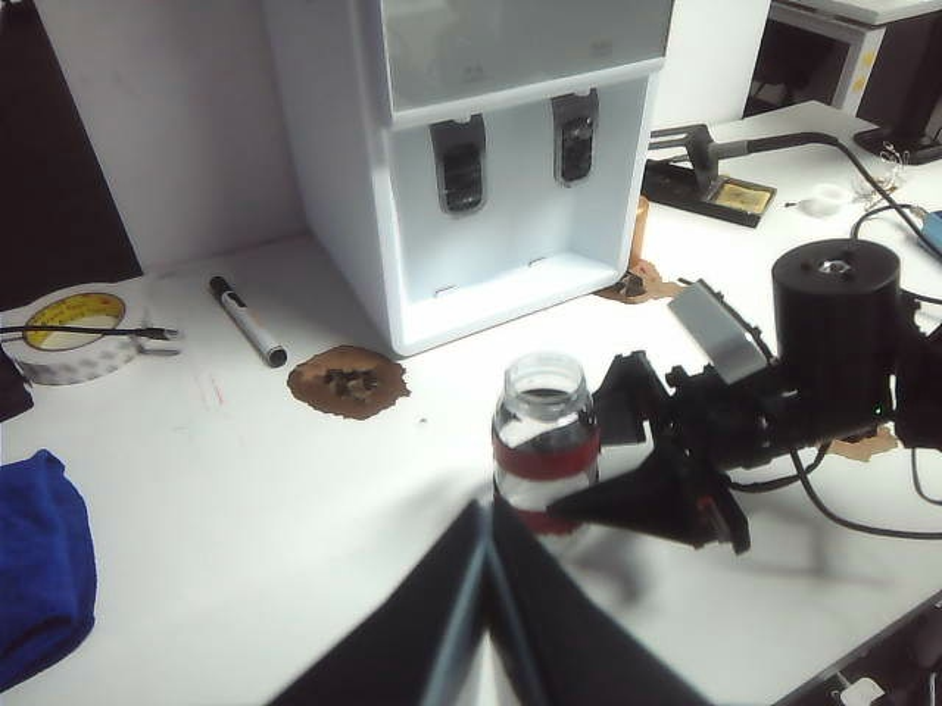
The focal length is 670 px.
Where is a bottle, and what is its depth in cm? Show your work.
Pixel: (545, 433)
Edge pixels: (495, 451), (598, 451)
Apparent span = 598 − 495 = 103 px
Real span ≈ 5.9 cm
Depth = focal length × real span ÷ apparent span = 670 × 5.9 ÷ 103 = 38.4 cm
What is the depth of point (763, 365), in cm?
34.5
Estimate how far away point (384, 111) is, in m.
0.43
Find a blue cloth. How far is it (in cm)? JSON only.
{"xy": [47, 558], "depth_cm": 41.6}
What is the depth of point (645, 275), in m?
0.68
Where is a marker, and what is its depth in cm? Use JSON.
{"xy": [270, 349], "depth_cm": 58.7}
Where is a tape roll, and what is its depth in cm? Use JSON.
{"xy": [50, 356], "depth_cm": 57.5}
